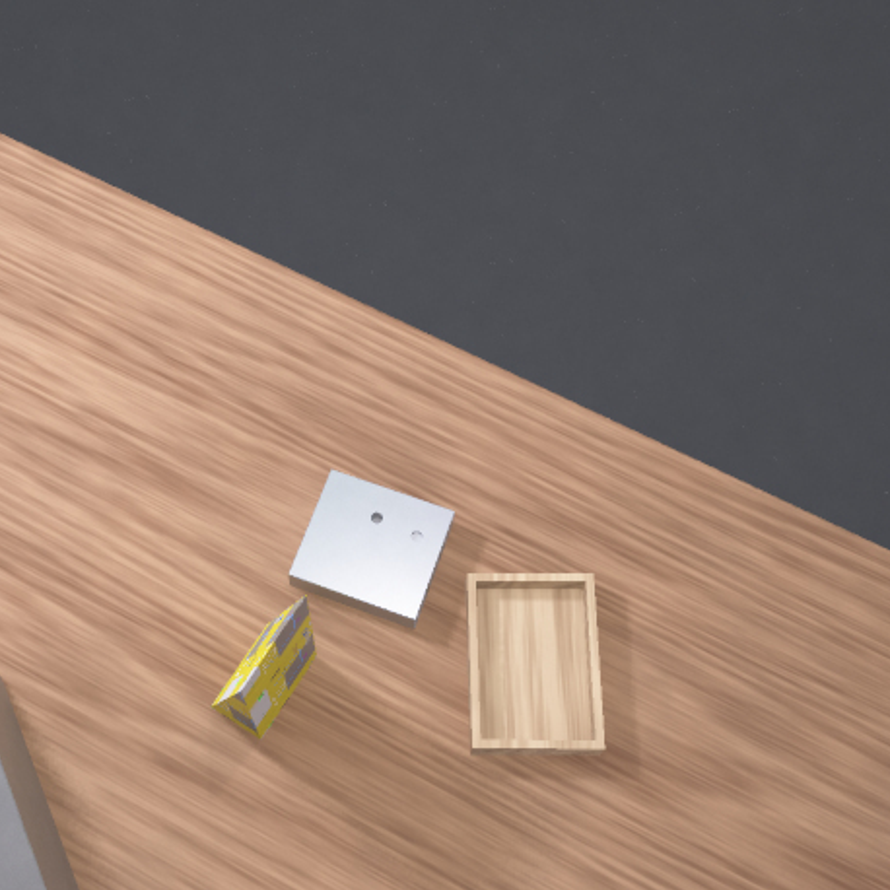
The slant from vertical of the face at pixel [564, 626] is 90 degrees.
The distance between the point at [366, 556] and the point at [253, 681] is 15 cm.
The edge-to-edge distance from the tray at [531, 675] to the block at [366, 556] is 2 cm.
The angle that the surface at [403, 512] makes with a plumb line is 90 degrees.
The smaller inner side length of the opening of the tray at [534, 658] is 7 cm.
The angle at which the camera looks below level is 67 degrees.
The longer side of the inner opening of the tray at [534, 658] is 9 cm.
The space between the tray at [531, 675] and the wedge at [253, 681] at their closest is 9 cm.
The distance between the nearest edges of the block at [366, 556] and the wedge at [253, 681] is 3 cm.
